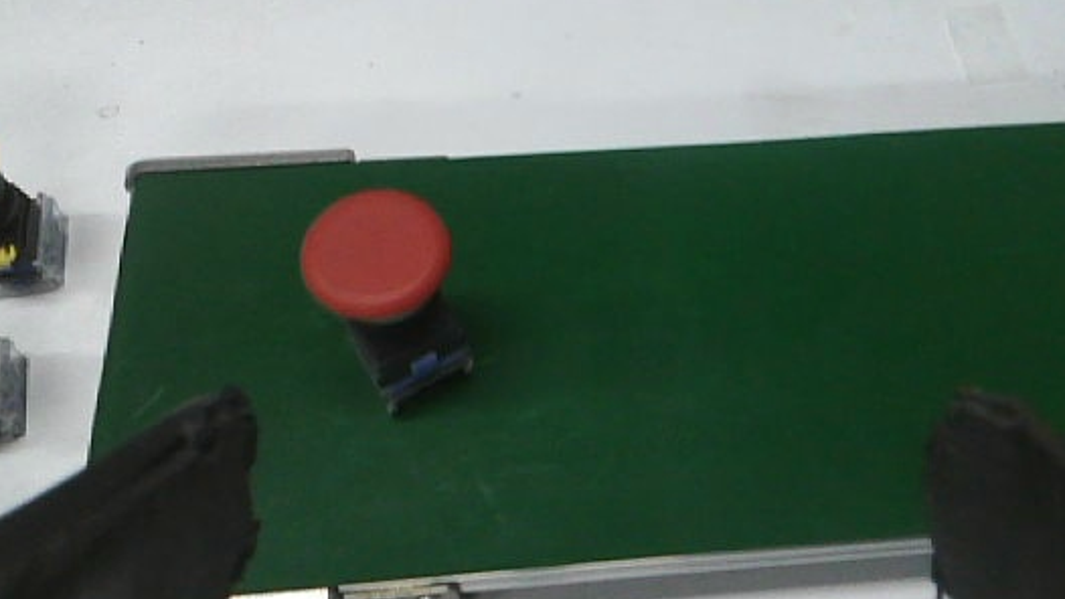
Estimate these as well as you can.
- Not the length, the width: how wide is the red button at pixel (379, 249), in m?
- ~0.038 m
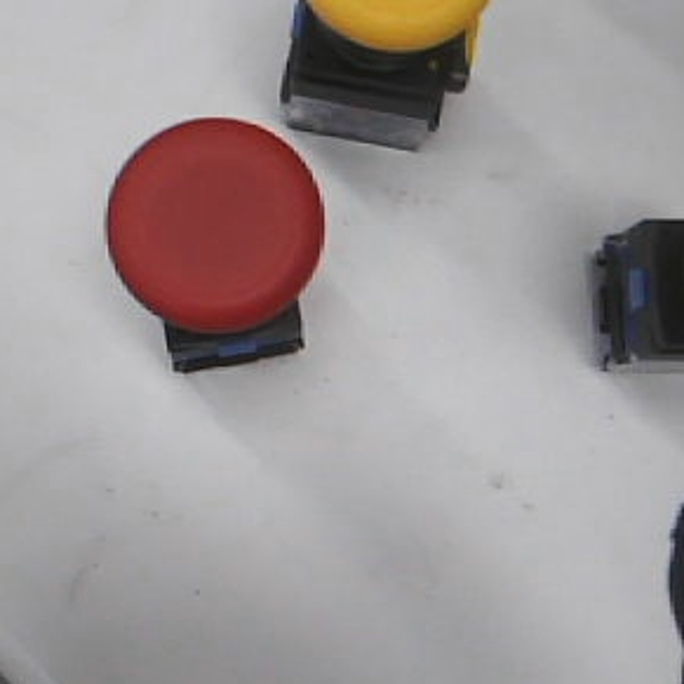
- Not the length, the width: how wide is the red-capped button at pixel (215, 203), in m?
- ~0.037 m
